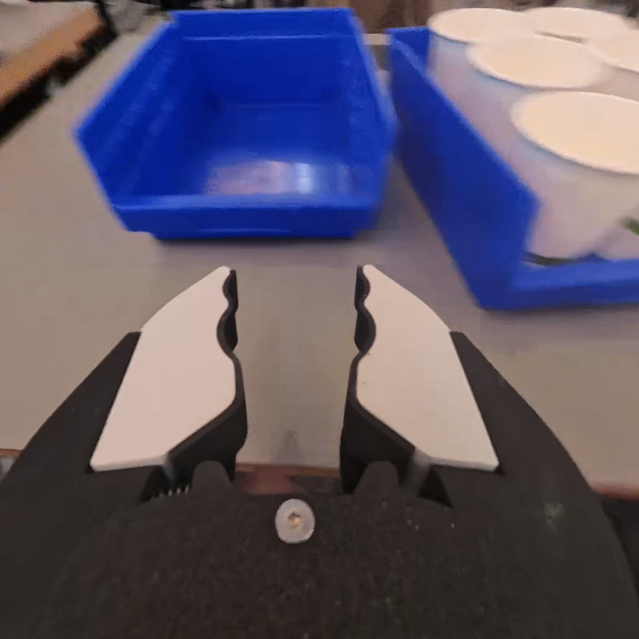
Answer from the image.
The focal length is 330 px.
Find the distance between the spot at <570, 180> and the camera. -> 7.1 in.
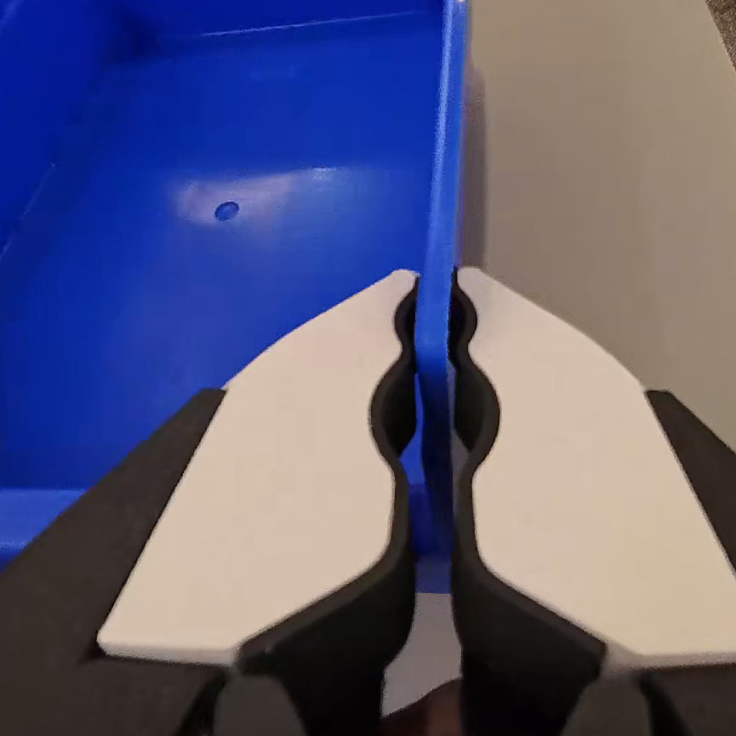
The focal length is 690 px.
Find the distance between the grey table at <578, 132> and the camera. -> 11.7 in.
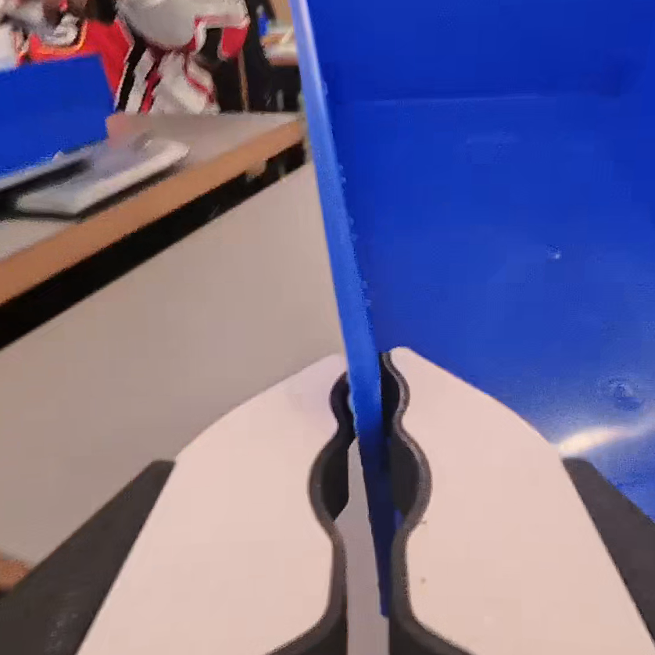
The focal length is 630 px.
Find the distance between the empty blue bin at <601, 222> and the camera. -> 10.8 in.
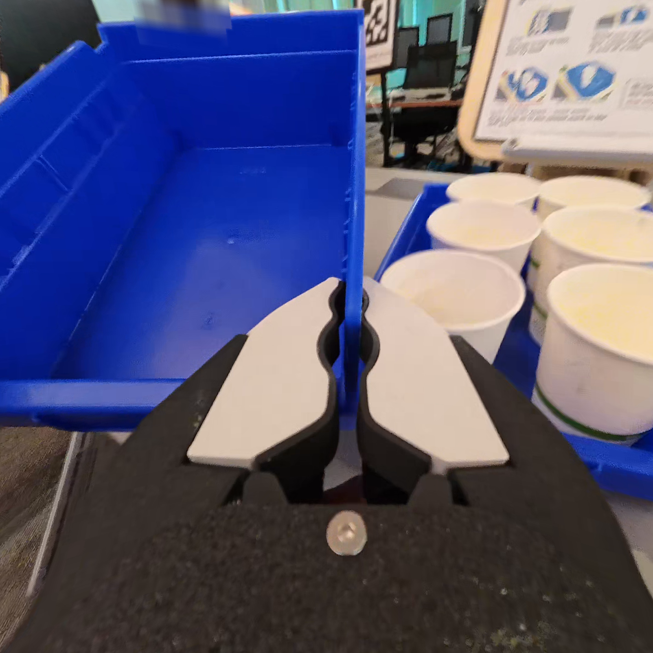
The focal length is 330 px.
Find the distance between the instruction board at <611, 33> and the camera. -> 12.3 in.
